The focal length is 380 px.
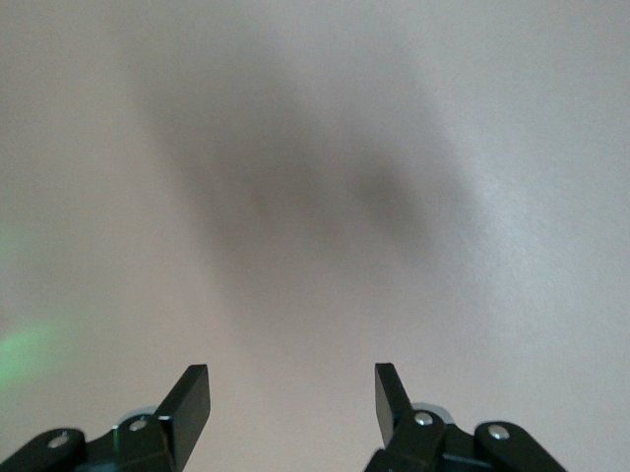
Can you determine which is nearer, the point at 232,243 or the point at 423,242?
the point at 423,242

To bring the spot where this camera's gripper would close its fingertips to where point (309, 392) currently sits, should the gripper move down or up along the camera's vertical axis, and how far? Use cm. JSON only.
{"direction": "down", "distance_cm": 8.4}

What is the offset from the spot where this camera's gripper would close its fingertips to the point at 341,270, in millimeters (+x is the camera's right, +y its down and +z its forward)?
(31, -31, 166)

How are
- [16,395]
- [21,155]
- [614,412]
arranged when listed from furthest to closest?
[16,395] → [21,155] → [614,412]

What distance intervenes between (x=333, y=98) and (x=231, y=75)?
0.323ft

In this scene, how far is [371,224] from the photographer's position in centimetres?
31.7

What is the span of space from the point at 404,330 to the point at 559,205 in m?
0.152

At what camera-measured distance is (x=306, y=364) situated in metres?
0.349

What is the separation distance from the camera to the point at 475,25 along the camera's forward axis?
27.6 cm

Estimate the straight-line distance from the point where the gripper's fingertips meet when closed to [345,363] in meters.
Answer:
0.185

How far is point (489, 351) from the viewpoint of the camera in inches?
11.80

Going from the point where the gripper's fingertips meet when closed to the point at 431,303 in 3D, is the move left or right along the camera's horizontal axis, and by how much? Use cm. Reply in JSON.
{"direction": "right", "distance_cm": 10.4}

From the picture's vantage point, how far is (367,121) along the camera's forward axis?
310 mm

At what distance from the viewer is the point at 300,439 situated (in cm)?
36.1

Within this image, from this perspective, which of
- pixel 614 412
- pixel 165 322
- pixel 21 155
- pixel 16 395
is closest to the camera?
pixel 614 412

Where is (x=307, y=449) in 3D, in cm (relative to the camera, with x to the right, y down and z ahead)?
(-0.9, 20.2, 36.0)

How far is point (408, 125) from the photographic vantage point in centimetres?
30.0

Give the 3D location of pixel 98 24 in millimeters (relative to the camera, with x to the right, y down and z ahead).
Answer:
(-218, -213, 376)

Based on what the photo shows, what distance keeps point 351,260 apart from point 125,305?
0.834 ft

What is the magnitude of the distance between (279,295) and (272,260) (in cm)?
3.3

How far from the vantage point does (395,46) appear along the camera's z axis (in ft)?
0.970

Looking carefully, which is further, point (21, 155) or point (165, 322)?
point (21, 155)

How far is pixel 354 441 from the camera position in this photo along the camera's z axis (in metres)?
0.344

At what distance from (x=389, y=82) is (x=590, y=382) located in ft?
0.899

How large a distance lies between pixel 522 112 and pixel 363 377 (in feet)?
0.809

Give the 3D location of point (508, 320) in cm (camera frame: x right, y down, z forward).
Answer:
(14.8, 6.4, 29.3)
